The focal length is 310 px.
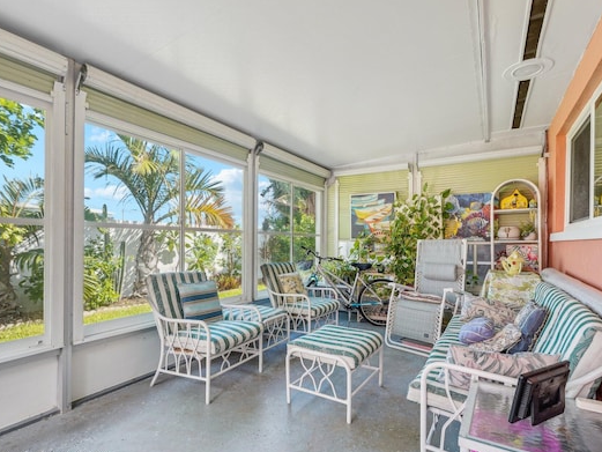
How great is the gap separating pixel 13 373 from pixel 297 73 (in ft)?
9.58

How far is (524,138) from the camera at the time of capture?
12.6 feet

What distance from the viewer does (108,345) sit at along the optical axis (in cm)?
258

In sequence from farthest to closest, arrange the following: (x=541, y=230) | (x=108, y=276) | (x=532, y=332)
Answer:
(x=541, y=230) → (x=108, y=276) → (x=532, y=332)

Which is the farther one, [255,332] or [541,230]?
[541,230]

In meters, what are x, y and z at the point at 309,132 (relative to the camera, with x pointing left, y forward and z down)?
(-0.11, 3.86, -1.16)

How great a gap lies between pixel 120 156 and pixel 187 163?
66 centimetres

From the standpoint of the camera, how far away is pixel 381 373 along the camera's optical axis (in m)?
2.58

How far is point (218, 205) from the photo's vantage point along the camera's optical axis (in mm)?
3739

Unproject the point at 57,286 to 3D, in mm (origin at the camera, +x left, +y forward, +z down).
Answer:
(1733, 2284, 433)

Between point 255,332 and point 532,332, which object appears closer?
point 532,332

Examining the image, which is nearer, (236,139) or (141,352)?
(141,352)

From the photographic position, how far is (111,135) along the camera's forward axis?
2.79m

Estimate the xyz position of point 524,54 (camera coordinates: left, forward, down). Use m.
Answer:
(-1.64, 2.21, -1.25)

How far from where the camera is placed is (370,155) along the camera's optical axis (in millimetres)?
4807

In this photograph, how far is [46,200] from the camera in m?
2.30

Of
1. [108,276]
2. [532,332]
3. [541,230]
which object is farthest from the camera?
[541,230]

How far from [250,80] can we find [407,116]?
1.72m

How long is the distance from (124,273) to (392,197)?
379cm

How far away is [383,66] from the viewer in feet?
7.82

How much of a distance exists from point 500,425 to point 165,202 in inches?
122

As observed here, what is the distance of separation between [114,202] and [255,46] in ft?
5.83

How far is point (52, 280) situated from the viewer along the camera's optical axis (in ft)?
7.45
